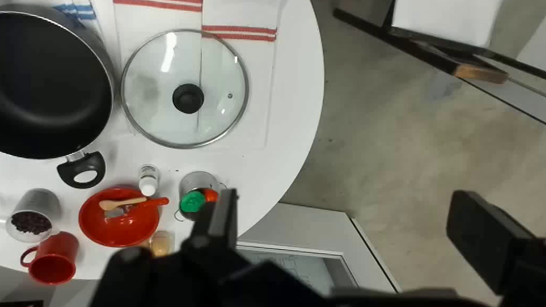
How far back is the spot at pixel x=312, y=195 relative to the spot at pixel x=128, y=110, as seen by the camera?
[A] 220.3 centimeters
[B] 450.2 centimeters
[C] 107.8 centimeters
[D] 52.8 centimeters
C
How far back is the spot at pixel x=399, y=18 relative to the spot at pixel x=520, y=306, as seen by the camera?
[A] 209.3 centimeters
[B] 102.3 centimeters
B
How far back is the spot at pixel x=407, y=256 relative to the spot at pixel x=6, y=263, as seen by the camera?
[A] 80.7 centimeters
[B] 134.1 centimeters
B
